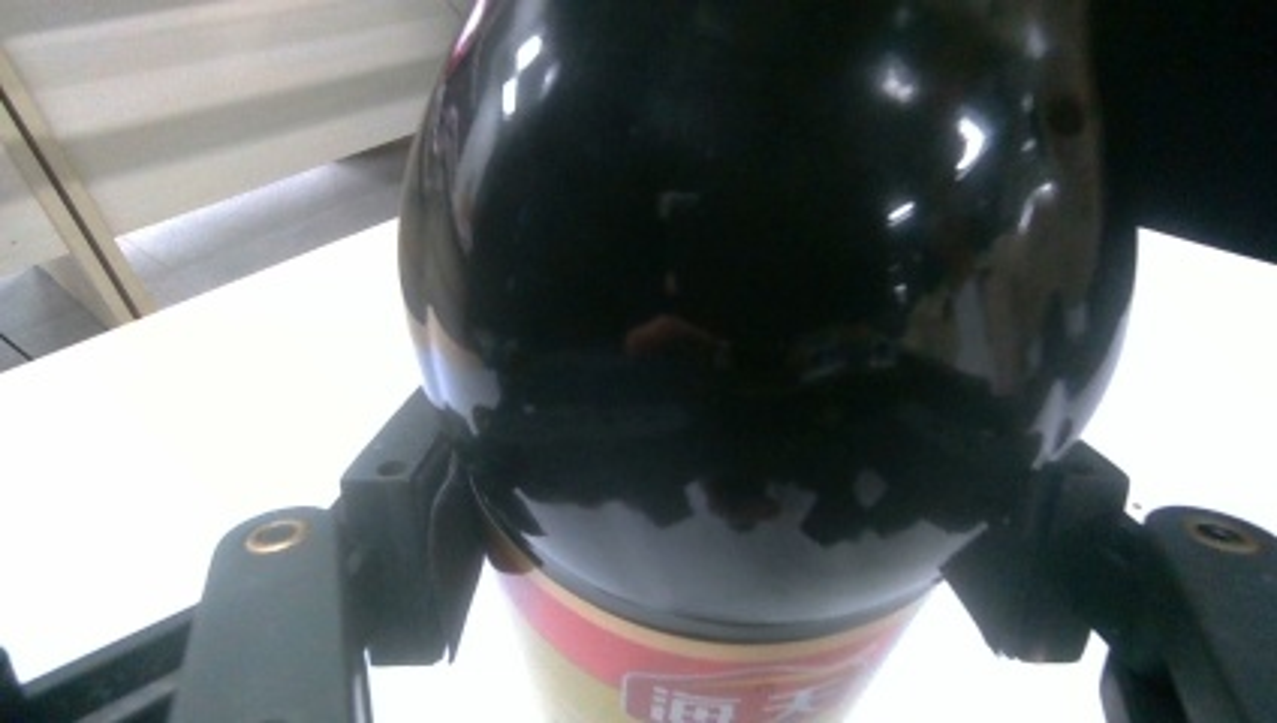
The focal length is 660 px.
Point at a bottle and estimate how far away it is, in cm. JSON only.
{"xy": [769, 263], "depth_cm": 4.8}
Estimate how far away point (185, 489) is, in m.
0.229
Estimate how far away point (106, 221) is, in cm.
111.4
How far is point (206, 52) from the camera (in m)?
1.149
